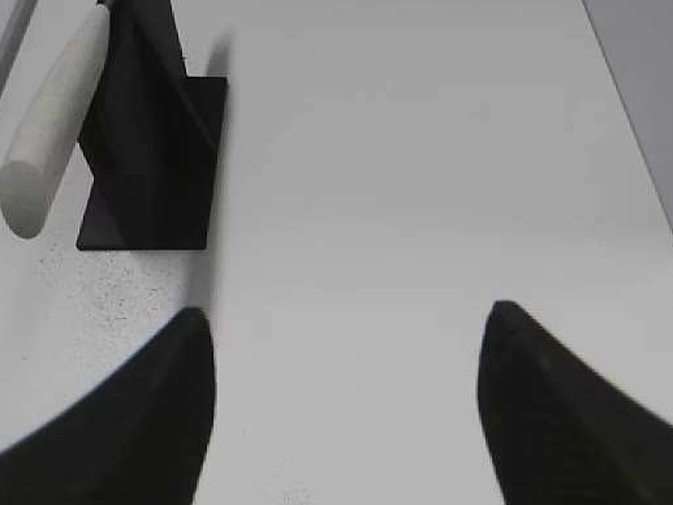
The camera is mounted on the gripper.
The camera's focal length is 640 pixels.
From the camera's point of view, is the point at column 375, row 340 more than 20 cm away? yes
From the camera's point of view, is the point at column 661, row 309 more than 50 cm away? no
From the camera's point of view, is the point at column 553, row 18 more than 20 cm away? yes
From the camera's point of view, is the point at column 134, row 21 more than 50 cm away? no
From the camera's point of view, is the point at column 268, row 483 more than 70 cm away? no
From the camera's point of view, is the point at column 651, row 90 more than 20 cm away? yes
